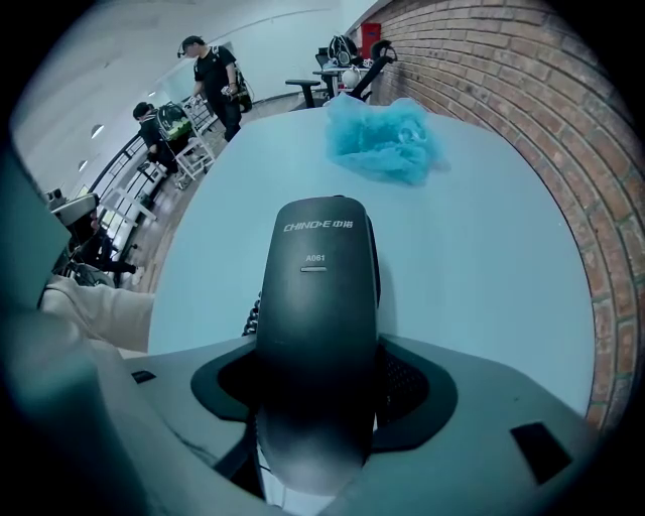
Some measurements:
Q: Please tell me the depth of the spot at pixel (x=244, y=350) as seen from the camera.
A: roughly 79 millimeters
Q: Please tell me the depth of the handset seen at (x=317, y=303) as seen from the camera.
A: roughly 80 millimeters
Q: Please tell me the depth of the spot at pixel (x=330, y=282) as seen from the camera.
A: roughly 83 millimeters
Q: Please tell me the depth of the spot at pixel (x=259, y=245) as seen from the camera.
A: roughly 139 millimeters
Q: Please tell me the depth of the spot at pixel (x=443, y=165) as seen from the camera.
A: roughly 161 millimeters
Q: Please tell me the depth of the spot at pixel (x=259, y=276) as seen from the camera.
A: roughly 126 millimeters
